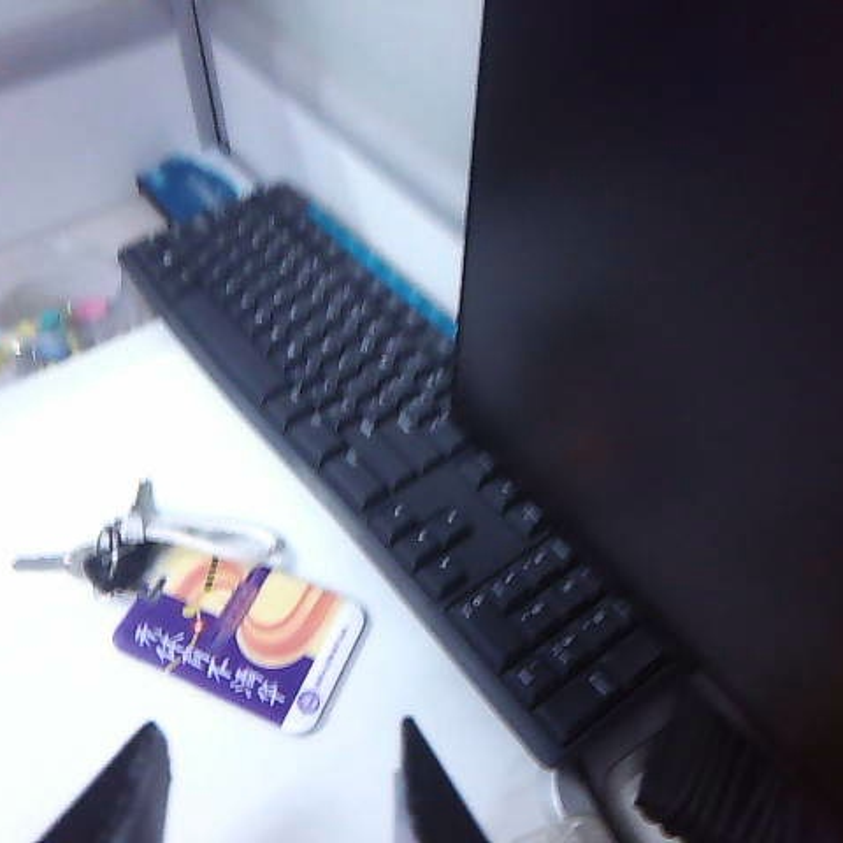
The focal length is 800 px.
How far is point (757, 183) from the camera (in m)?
0.170
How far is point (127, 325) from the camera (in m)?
0.544
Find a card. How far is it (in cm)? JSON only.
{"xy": [257, 636], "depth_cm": 38.7}
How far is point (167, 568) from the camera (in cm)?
41.2
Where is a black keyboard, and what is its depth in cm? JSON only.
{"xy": [331, 352], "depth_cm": 47.8}
